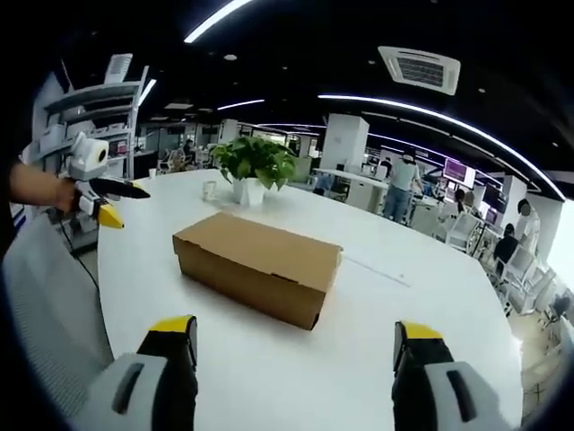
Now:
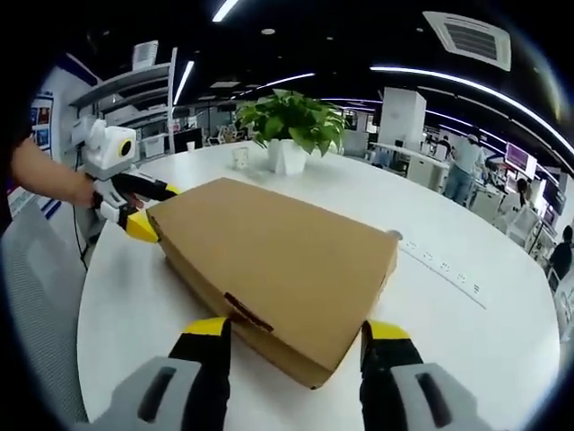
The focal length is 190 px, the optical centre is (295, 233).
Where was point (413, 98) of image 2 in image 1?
[356, 123]
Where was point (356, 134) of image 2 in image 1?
[300, 160]
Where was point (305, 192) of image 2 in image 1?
[269, 221]
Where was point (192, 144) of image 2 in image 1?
[154, 170]
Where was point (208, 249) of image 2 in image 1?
[248, 257]
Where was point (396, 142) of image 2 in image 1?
[338, 166]
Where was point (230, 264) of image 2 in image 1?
[265, 262]
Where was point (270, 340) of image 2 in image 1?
[295, 289]
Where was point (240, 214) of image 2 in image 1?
[253, 238]
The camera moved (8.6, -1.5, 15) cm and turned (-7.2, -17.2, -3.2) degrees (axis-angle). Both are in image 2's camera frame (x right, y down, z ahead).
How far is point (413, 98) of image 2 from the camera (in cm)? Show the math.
Match in image 1: (356, 123)
Lens distortion: too large to triangulate
Estimated depth ≈ 324.7 cm
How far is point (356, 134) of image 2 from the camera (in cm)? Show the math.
Match in image 1: (300, 160)
Lens distortion: too large to triangulate
Estimated depth ≈ 312.7 cm
